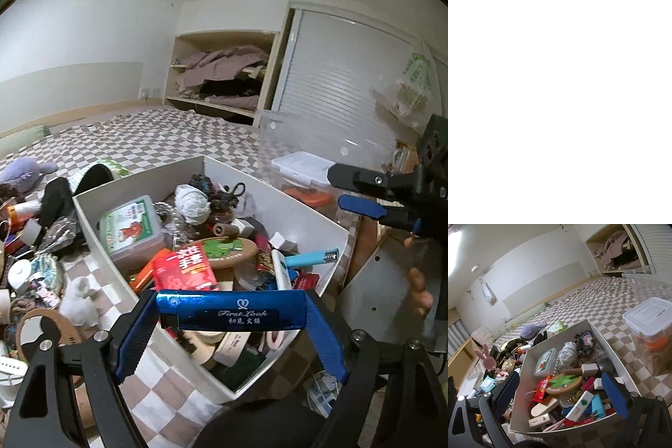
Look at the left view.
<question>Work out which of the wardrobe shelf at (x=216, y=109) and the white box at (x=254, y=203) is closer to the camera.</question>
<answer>Pretty sure it's the white box.</answer>
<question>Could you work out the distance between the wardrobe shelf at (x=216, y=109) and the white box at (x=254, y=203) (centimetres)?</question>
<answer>Around 113.8 centimetres.</answer>
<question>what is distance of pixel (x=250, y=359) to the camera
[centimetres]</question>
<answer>Estimated at 16.7 centimetres.</answer>
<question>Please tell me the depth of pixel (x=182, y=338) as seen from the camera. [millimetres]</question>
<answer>The depth is 183 millimetres.</answer>
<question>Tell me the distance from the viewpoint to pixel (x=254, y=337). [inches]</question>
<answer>About 7.4 inches.</answer>
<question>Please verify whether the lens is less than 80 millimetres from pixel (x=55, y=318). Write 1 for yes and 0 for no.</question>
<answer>0</answer>
